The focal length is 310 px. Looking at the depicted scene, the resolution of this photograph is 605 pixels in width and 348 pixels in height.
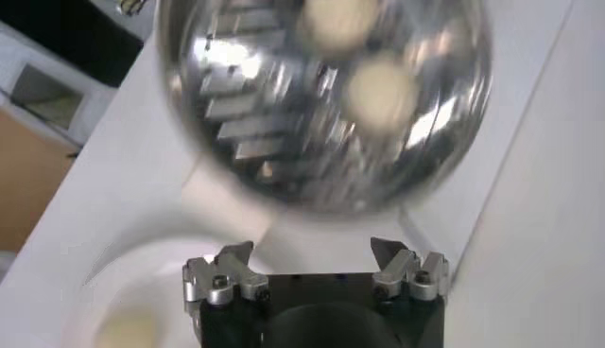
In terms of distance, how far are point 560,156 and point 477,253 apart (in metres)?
0.239

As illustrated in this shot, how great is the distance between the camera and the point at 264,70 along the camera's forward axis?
32.3cm

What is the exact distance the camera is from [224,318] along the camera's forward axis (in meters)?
0.130

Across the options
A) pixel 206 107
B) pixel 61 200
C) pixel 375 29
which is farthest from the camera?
pixel 61 200

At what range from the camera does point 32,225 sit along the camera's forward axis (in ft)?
3.529

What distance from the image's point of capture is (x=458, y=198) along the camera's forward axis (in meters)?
0.521

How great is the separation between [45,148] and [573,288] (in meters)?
1.516

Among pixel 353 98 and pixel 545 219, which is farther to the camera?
pixel 545 219

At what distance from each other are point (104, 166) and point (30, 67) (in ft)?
2.336

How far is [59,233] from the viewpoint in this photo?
1.363 ft

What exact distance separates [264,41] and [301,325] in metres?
0.288

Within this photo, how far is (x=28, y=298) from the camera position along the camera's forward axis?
407mm

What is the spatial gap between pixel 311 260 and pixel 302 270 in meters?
0.020

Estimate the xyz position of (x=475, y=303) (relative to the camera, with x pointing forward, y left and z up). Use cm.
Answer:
(51.3, -28.5, -20.5)

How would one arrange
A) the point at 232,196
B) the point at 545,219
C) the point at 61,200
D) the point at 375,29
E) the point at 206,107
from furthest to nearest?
the point at 545,219
the point at 61,200
the point at 375,29
the point at 206,107
the point at 232,196

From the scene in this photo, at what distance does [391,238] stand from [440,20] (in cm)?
31.3

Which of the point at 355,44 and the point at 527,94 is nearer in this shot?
the point at 355,44

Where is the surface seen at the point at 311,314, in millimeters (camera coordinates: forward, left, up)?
(130, -3, -57)

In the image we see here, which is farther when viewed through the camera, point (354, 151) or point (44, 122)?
point (44, 122)

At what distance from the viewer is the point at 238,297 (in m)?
0.144

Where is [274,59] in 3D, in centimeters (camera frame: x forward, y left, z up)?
(32.5, 3.1, 12.6)

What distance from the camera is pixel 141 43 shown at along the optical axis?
2.972 ft

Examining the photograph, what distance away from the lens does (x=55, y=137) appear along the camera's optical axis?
88.8 centimetres
